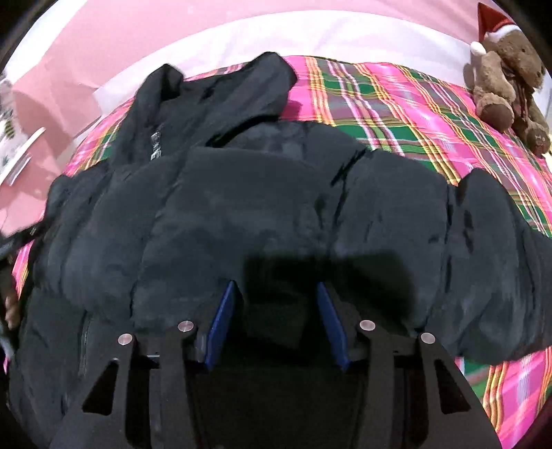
Seen from the camera, pixel [430, 219] lies at a depth of eleven centimetres.
Judging by eye, pixel [258, 155] is fifteen centimetres from the camera.
The distance from the camera to pixel [281, 282] comes out to eleven centimetres.
Pixel [281, 282] and pixel [247, 219] sit about four centimetres from each other.
